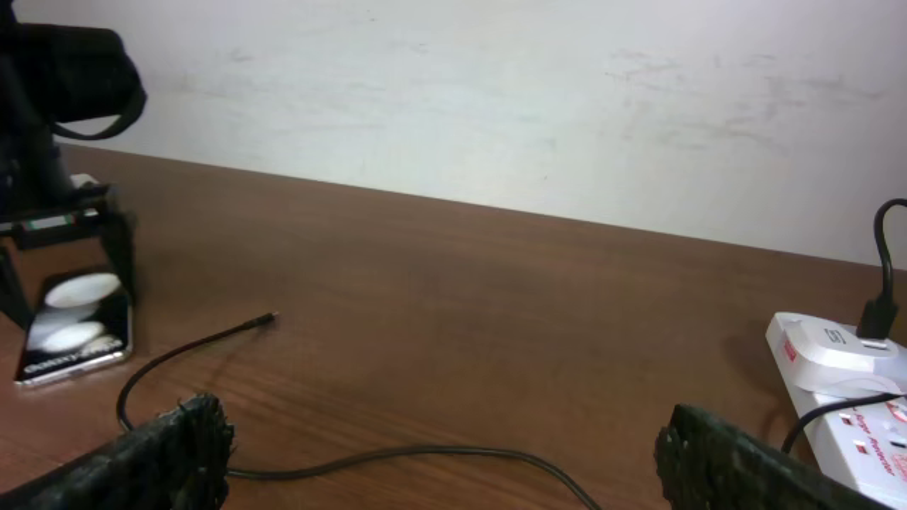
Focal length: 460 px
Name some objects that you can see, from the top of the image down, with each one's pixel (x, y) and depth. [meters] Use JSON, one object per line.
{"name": "black charging cable", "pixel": [877, 318], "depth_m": 0.353}
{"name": "black charging cable", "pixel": [804, 421], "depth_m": 0.297}
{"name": "white power strip", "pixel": [863, 449], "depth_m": 0.271}

